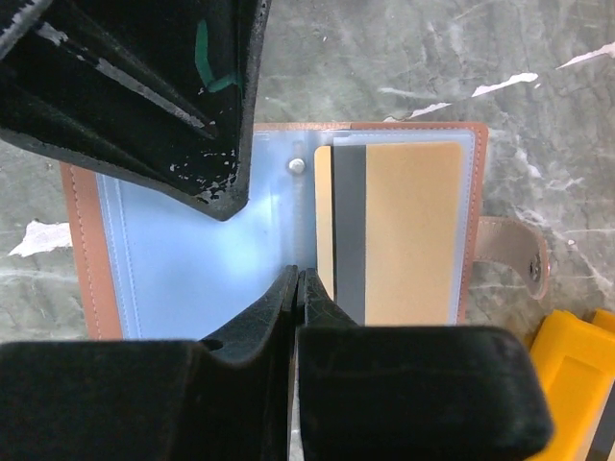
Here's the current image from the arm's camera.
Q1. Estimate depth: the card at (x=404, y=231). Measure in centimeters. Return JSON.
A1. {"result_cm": 14.5}

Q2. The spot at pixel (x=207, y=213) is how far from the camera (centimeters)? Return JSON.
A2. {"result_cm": 11.7}

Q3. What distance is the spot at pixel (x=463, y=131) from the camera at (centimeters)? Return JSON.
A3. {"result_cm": 15.7}

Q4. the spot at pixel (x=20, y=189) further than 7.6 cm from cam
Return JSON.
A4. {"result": true}

